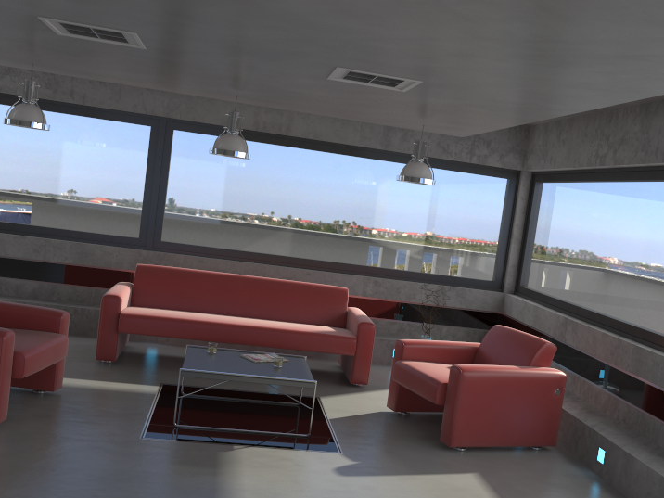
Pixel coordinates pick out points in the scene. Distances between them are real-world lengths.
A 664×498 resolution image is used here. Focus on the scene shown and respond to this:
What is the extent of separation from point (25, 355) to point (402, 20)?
3.57 metres

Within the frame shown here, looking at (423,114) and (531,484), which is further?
(423,114)

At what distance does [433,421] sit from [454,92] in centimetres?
301

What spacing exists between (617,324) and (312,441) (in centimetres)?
302

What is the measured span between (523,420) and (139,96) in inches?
216

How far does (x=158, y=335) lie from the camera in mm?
7758

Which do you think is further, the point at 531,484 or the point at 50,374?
the point at 50,374

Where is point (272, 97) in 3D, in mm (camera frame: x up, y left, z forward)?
(1359, 533, 7524)

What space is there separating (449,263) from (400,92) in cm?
427

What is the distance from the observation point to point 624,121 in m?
7.30

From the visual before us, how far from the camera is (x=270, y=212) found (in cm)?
964

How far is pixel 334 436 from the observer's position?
6362mm

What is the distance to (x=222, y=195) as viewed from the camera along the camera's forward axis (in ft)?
31.3

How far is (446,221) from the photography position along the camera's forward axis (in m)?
9.88

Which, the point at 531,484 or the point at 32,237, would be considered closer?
the point at 531,484

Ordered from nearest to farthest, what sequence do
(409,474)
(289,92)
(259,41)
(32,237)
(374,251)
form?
(259,41), (409,474), (289,92), (32,237), (374,251)

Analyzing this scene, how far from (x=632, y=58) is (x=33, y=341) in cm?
445

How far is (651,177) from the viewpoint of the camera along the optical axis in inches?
274

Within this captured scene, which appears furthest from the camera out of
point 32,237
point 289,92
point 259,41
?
point 32,237

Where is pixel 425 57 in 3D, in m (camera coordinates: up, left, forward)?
(1.04, -0.51, 4.51)

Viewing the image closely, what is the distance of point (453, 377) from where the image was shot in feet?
20.6

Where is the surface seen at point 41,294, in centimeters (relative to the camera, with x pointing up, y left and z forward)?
(-51, 318, 926)

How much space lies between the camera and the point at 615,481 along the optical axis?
19.2 ft
